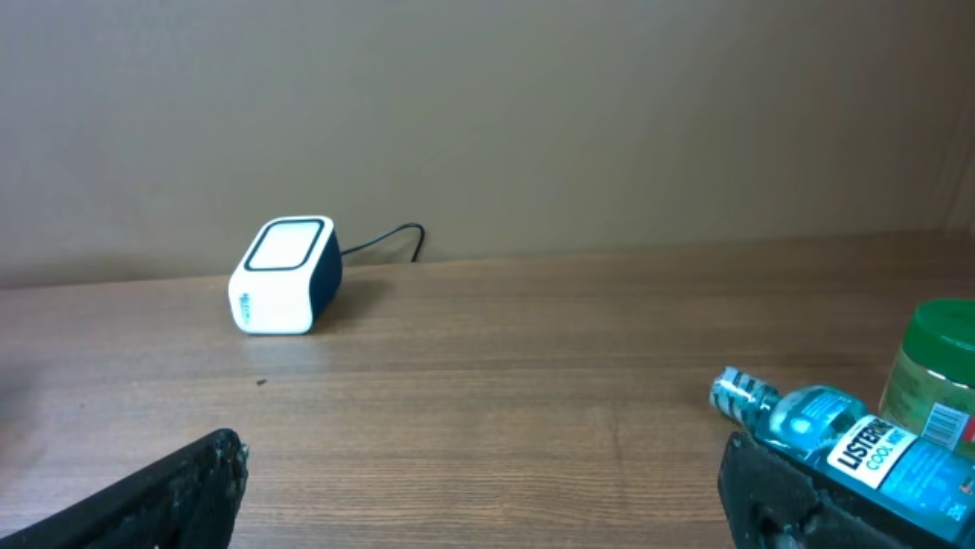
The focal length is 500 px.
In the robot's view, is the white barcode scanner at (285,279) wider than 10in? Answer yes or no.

no

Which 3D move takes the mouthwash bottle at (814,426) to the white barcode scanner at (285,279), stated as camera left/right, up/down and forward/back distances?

left: 15.0in, then up: 3.1in, then forward: 8.3in

